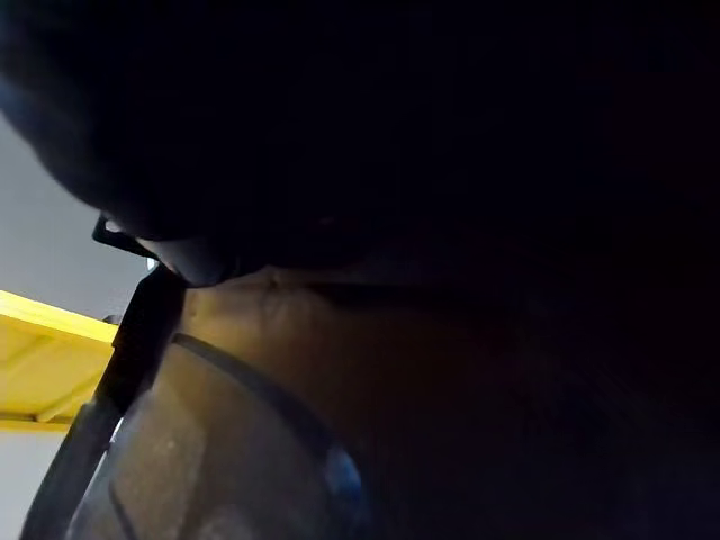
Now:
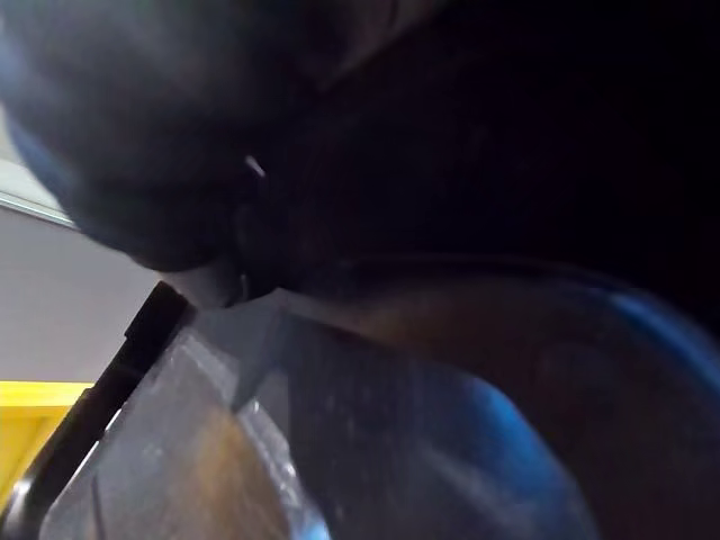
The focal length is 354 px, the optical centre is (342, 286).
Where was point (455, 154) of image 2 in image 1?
[336, 277]
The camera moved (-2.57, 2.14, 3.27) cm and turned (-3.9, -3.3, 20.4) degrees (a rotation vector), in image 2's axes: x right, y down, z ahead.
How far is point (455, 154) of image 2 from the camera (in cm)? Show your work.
Match in image 1: (336, 277)
Lens distortion: small
With the camera's turn undone = (336, 277) rotated by (3.9, 3.3, -20.4) degrees = (349, 252)
Shift in x = 349 − 455 = -106 px
Pixels from centre = 349 − 342 = 7 px
Depth = (focal length × move right − pixels from centre × move ahead) / shift = (354 × (-2.57) − 7 × 3.27) / (-106) = (-909.78 − 22.89) / (-106) = -932.67 / (-106) = 8.8 cm
